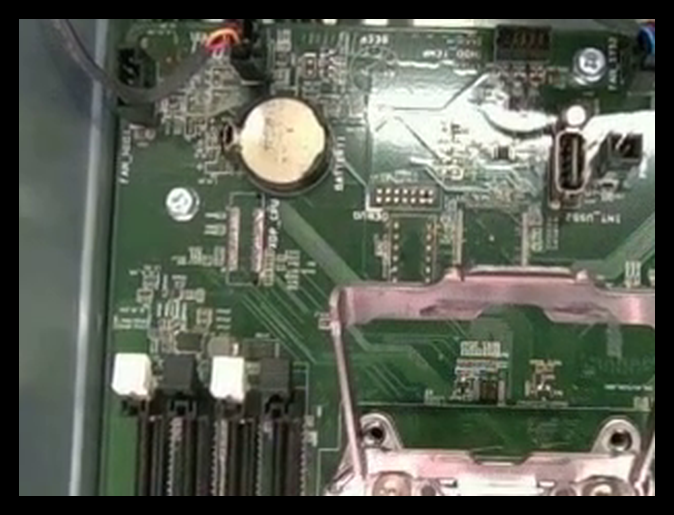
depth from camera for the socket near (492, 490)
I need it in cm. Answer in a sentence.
That's 17.5 centimetres.
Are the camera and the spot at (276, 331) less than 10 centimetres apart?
No.
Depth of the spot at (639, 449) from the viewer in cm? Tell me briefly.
Roughly 17.5 centimetres.
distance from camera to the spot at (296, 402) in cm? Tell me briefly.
18.6 centimetres.
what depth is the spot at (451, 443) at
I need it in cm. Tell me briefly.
About 18.2 centimetres from the camera.
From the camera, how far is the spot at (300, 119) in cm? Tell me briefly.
Looks like 19.2 centimetres.
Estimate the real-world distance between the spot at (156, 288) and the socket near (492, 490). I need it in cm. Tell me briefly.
Somewhere around 9.0 centimetres.
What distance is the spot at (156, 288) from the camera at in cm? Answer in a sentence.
I'd say 19.7 centimetres.
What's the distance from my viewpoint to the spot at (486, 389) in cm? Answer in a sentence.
It's 18.3 centimetres away.
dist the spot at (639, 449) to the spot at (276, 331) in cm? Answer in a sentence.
It's about 8.7 centimetres.
